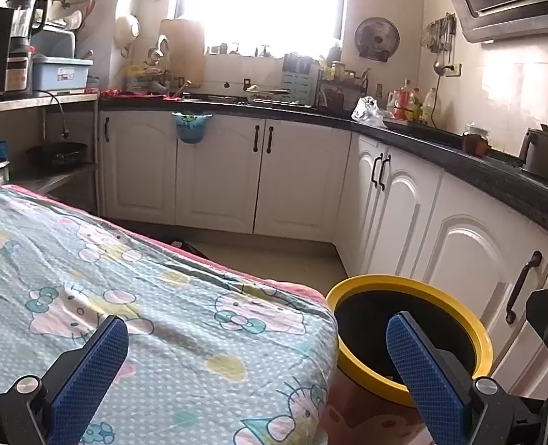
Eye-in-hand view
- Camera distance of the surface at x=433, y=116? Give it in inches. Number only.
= 61.0
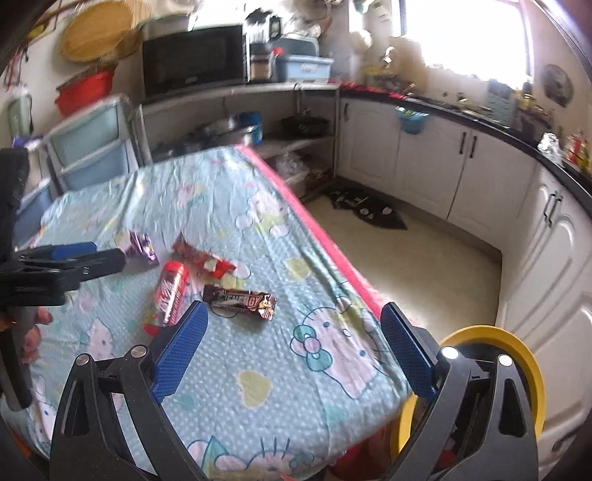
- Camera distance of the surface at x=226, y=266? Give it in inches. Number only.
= 10.5
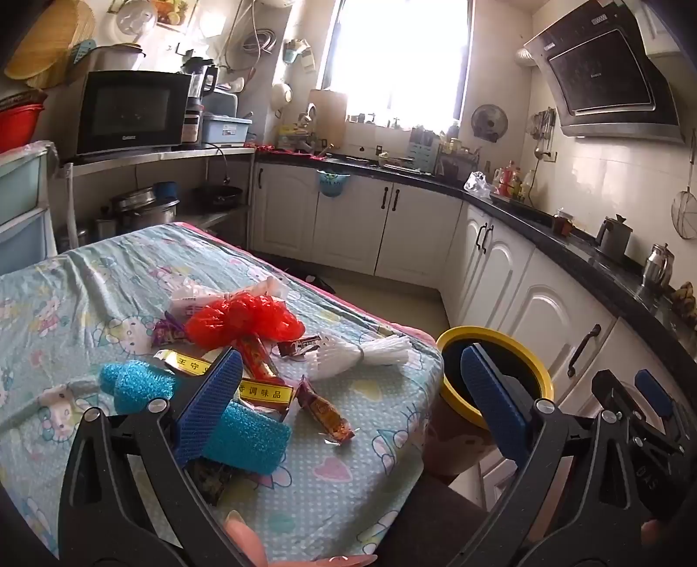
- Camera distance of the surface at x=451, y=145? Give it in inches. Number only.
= 66.6
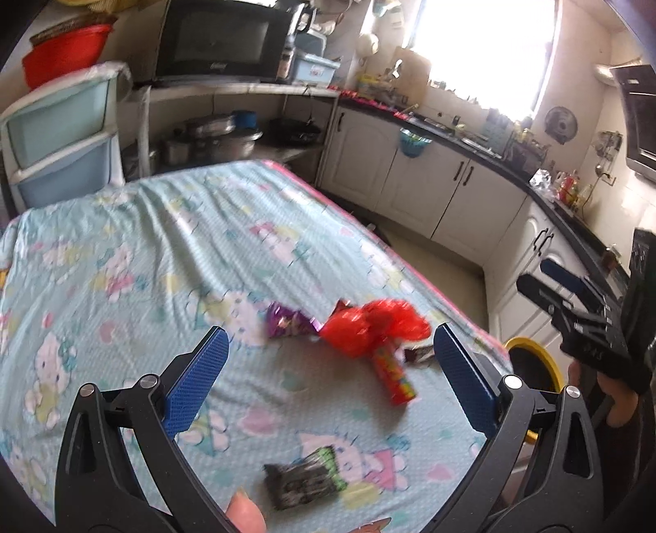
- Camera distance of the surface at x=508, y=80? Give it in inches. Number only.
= 46.5
